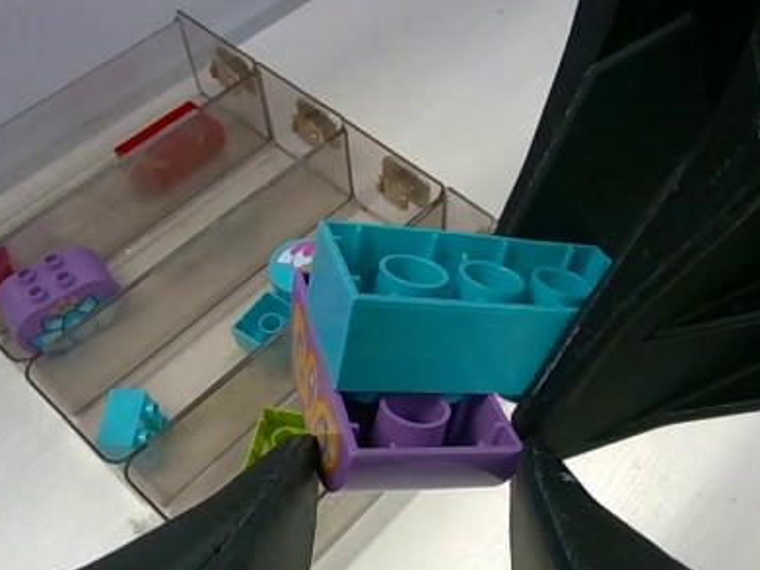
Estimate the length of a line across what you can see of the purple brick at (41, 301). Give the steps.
Physical size ≈ 6.1 cm
Endpoints: (7, 326), (100, 259)
Size in pixels = √((100 − 7)² + (326 − 259)²) = 115 px
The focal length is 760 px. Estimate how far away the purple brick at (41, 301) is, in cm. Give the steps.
Distance from the camera = focal length × physical size ÷ size in pixels = 760 × 6.1 ÷ 115 = 40.3 cm
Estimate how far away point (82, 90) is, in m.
0.483
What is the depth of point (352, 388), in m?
0.129
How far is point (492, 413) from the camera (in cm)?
13.8
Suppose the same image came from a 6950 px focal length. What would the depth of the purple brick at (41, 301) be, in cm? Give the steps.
Distance from the camera = focal length × physical size ÷ size in pixels = 6950 × 6.1 ÷ 115 = 368.7 cm
